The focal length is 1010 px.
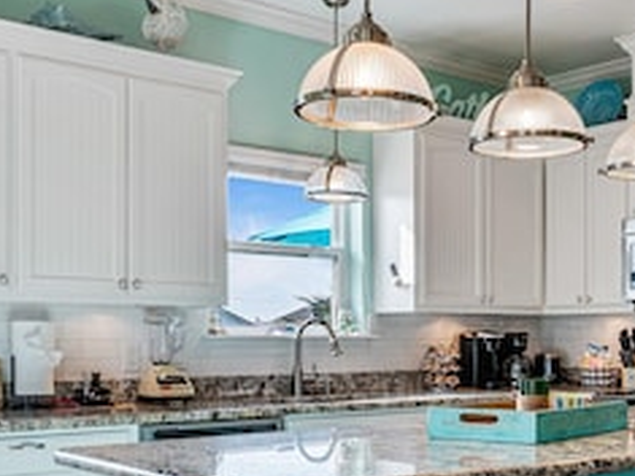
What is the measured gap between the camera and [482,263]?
5.47 m

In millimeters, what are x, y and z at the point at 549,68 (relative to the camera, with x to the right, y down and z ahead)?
(1379, -992, 5973)

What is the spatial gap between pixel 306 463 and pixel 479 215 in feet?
12.0

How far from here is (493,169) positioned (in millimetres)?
5553

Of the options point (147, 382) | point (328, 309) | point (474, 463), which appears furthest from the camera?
point (328, 309)

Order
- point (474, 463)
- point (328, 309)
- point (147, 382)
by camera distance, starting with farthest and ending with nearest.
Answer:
1. point (328, 309)
2. point (147, 382)
3. point (474, 463)

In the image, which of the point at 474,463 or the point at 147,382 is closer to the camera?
the point at 474,463

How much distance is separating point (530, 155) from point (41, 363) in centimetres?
221

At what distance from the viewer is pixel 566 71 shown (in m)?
6.01

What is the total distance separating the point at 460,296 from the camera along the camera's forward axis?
5373 millimetres

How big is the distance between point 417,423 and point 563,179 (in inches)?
127

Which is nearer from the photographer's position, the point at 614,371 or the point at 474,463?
the point at 474,463

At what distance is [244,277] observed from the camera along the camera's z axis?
5.01 metres

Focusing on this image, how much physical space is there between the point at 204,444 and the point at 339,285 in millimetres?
2934

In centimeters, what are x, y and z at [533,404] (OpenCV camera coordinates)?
(53, 40, 240)

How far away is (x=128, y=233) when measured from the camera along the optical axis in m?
4.25

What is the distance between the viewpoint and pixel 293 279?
519 cm

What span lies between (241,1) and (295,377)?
5.83ft

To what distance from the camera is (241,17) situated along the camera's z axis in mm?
5014

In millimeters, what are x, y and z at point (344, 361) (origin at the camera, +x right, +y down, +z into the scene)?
(148, 643, 5266)

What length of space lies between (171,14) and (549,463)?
3144mm

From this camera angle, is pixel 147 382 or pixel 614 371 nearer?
pixel 147 382

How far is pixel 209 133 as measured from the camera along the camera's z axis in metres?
4.50
